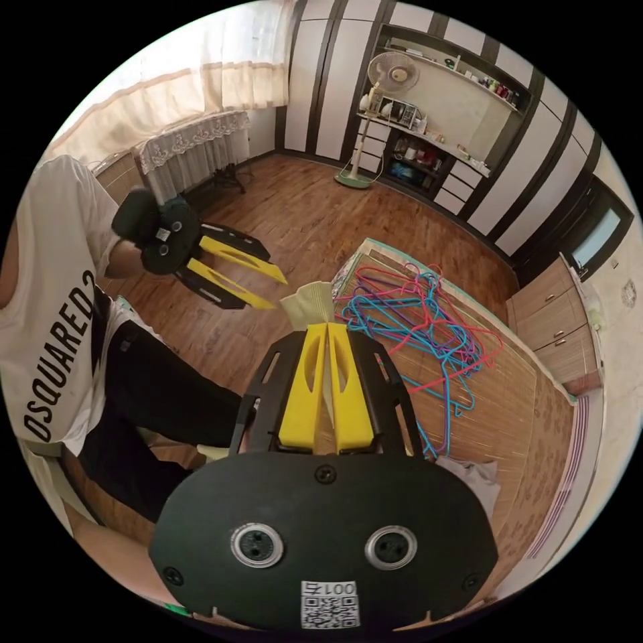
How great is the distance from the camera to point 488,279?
168.8 cm

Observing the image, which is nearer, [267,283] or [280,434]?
[280,434]

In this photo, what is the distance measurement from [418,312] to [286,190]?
2082mm

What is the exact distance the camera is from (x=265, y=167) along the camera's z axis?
2035 mm

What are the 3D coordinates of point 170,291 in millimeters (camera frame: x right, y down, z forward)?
(-1178, -289, 1152)

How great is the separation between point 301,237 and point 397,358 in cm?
135.3

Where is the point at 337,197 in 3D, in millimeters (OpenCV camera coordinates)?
(161, -1461, 1814)

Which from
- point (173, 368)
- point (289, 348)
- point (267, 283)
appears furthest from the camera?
point (267, 283)

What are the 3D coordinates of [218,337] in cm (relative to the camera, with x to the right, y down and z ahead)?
(-66.7, 5.8, 108.3)

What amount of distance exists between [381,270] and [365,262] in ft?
0.201

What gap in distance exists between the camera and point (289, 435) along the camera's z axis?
60mm

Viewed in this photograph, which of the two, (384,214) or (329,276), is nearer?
(329,276)

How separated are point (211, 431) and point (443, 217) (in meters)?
3.140

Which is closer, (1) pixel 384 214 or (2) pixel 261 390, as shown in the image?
(2) pixel 261 390

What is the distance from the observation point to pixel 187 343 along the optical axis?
1.032 m

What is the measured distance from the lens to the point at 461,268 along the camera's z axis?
1.635 m

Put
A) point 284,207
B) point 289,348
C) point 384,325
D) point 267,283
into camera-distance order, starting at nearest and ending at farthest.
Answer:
point 289,348, point 384,325, point 267,283, point 284,207

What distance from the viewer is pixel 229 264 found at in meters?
1.256

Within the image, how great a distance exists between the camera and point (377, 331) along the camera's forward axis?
496 mm

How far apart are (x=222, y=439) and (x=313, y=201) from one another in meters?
2.112

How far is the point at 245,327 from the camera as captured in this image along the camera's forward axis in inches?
44.68

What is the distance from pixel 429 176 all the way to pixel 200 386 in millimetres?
3135

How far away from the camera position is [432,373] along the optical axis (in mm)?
479
